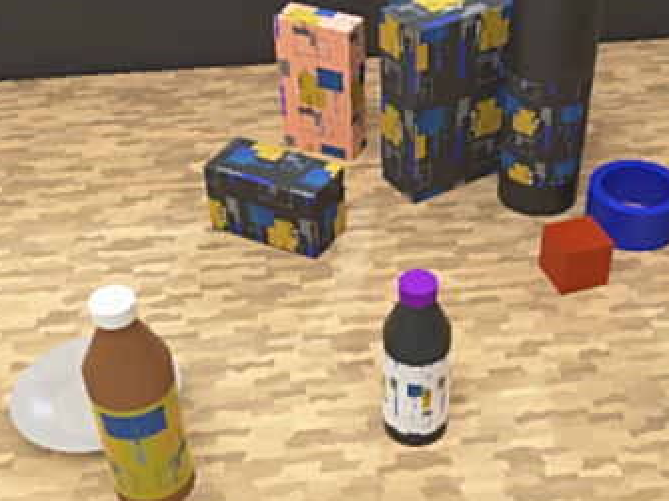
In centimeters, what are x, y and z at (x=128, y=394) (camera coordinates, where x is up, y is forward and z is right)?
(-10.0, 72.4, -14.3)

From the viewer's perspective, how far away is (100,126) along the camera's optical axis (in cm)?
127.3

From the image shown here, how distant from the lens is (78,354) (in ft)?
3.064

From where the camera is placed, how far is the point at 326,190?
1.027 meters

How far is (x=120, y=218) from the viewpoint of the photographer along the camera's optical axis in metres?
1.121

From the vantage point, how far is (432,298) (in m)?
0.767

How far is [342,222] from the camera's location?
108.0 centimetres

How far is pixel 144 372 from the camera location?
0.726 metres

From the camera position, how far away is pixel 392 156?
1129 mm

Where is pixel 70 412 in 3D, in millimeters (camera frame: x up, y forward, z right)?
(-138, 889, -224)

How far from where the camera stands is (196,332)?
3.184 ft
